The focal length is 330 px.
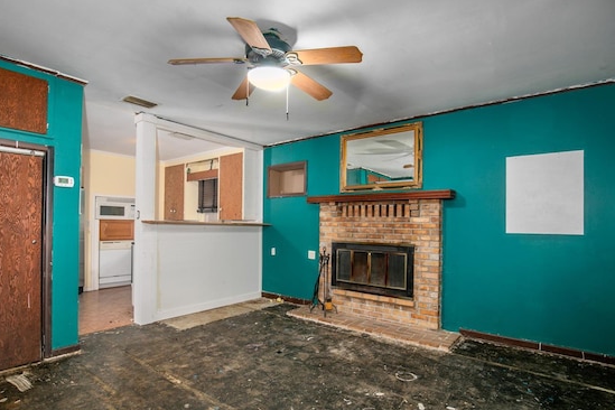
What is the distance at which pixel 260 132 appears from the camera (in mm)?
5097

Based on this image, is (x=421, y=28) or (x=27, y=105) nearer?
(x=421, y=28)

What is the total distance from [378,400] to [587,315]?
2.36 meters

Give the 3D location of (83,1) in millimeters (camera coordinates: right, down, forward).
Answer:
(-1410, -1274, 2092)

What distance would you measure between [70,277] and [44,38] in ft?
6.83

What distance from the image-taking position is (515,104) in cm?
365

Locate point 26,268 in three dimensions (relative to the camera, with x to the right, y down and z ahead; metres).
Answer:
(-2.52, 0.57, 2.87)

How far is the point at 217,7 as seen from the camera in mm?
2137

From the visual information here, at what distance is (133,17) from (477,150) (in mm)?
3593

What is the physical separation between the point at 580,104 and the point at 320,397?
3.66 m

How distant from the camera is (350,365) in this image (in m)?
2.96

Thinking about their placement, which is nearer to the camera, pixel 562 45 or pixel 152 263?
pixel 562 45

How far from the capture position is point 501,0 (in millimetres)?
2094

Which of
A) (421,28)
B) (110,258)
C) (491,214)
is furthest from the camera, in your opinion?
(110,258)

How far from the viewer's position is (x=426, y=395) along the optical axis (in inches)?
96.0

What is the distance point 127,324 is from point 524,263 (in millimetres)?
4704

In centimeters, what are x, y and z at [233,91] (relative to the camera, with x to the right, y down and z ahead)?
(-78, -119, 348)

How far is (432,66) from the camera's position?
2.94 meters

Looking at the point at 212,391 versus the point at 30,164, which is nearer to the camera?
the point at 212,391

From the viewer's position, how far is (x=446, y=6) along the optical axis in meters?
2.14

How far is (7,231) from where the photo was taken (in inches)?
109

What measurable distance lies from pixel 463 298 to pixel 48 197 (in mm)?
4478

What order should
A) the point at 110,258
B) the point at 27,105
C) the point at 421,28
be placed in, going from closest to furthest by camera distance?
1. the point at 421,28
2. the point at 27,105
3. the point at 110,258
